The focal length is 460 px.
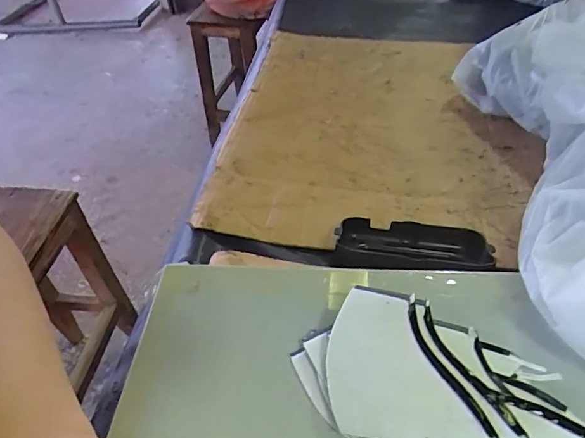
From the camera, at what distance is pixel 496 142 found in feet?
1.571

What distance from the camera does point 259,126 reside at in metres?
0.508

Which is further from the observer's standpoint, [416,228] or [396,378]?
[416,228]

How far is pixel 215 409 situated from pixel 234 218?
0.594 ft

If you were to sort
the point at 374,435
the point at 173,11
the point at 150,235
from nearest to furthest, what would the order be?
the point at 374,435, the point at 150,235, the point at 173,11

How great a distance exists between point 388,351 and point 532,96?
335 millimetres

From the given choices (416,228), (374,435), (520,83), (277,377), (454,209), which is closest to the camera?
(374,435)

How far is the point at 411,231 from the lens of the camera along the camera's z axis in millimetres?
365

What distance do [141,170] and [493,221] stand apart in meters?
1.413

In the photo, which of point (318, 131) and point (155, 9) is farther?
point (155, 9)

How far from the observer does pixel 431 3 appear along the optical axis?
76.6cm

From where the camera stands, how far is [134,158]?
1.681m

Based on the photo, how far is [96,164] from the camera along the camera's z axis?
167.1 cm

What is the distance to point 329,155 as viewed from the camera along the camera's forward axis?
1.522ft

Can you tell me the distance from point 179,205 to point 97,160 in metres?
0.469

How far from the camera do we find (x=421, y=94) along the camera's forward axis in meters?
0.562

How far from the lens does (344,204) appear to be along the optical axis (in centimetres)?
41.0

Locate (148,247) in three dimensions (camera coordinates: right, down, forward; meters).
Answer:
(-0.430, 0.084, 1.354)

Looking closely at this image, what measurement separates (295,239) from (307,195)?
0.059 meters

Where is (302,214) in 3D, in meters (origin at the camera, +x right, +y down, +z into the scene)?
(0.009, -0.004, 0.398)

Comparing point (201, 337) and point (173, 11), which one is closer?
point (201, 337)

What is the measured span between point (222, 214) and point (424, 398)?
0.233 metres

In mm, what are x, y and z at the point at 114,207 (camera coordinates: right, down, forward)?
(-572, -36, 1457)
